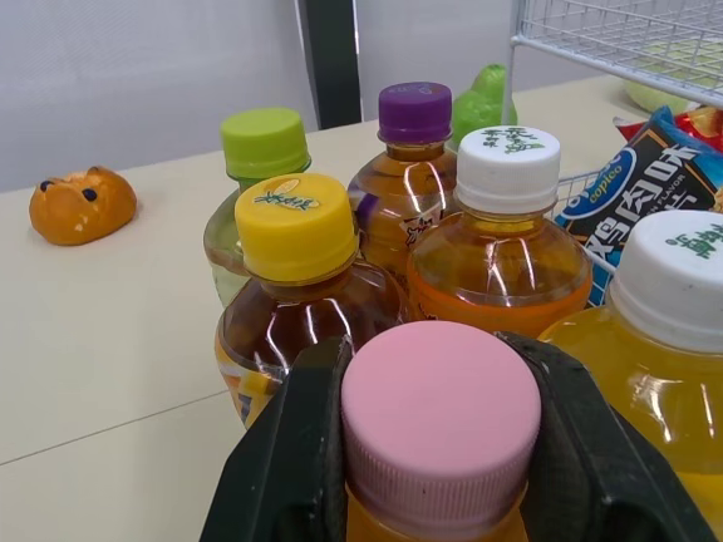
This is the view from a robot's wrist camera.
If the arm carries something sideways from the orange toy located at x=82, y=207 to the purple-capped bottle located at x=399, y=193, which direction does it move across the picture, right or left?
A: left B: right
B

With two side-by-side cameras at this spot, which would have the smaller pixel offset between views: the cap located at x=442, y=402 or the orange toy located at x=82, y=207?
A: the orange toy B: the cap
A

If a label said the orange toy located at x=82, y=207 is shorter than the cap located at x=442, y=402, would the label be inaccurate?
A: no B: yes
B

If a visual-servo error is the cap located at x=442, y=402's pixel position minus the orange toy located at x=82, y=207's, does the x part of that error point right or left?
A: right B: left
A

Which would take more wrapping paper to cover completely, the cap located at x=442, y=402 or the orange toy located at x=82, y=207?
A: the cap B: the orange toy
B

